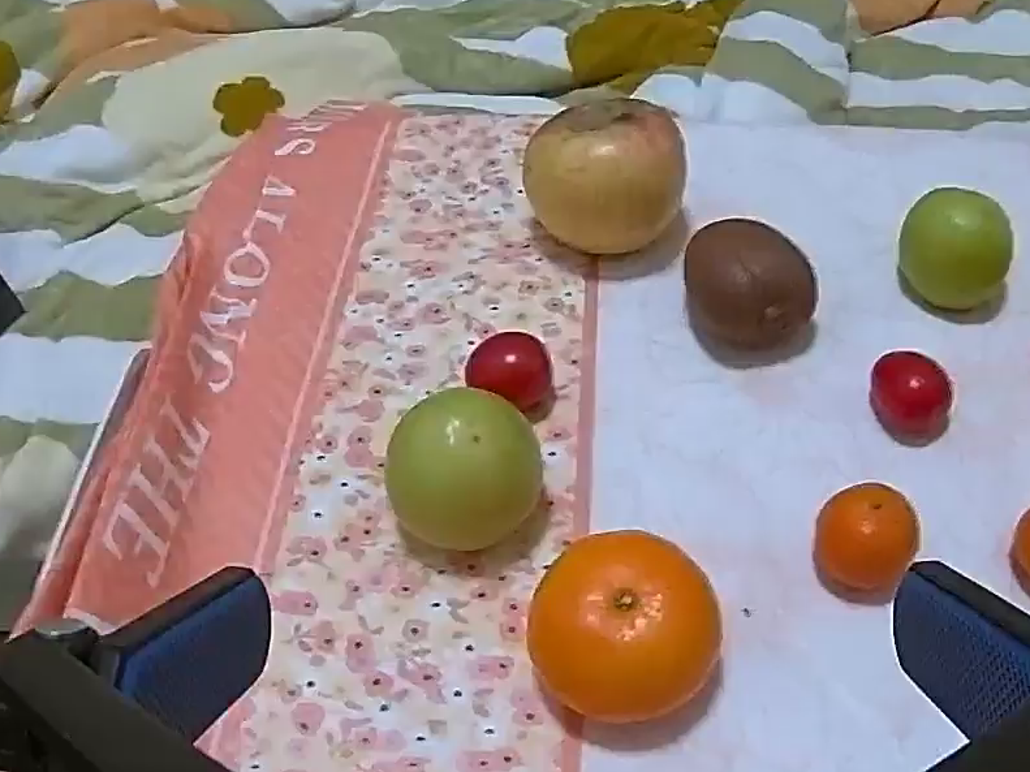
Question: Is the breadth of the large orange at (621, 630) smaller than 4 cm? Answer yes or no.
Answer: no

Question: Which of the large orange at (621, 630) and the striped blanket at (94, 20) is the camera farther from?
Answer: striped blanket

